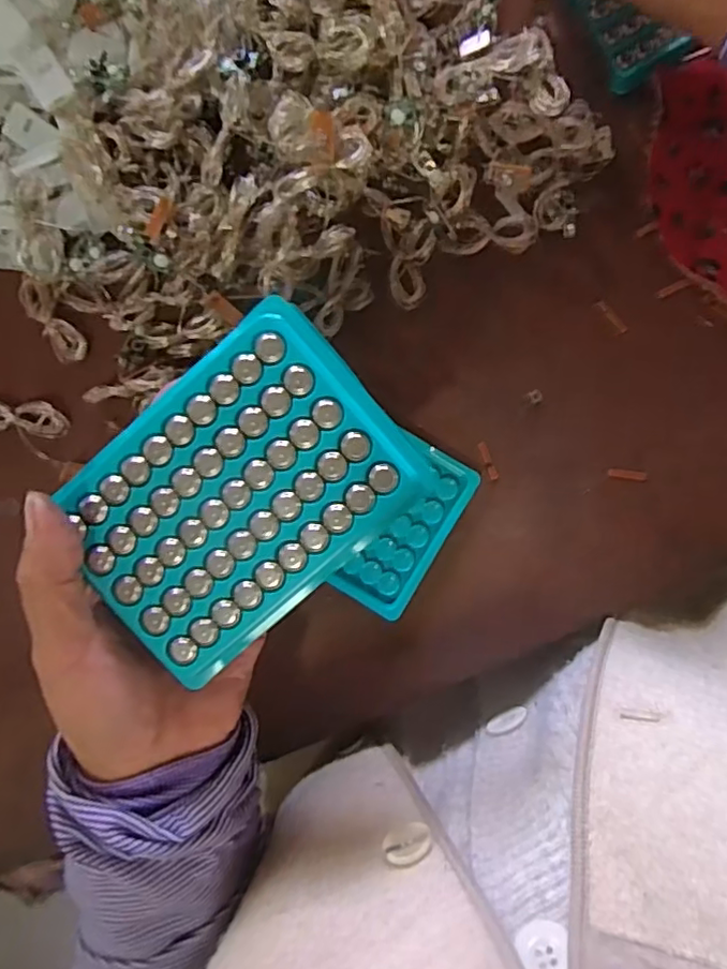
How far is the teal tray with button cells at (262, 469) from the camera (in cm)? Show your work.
Endpoints: (103, 605), (359, 379)
Physical size ≈ 12.9 cm
Apparent size = √((359 − 103)² + (605 − 379)²) = 341 px
Focal length ≈ 630 px
Distance from the camera = focal length × physical size ÷ apparent size = 630 × 12.9 ÷ 341 = 23.8 cm
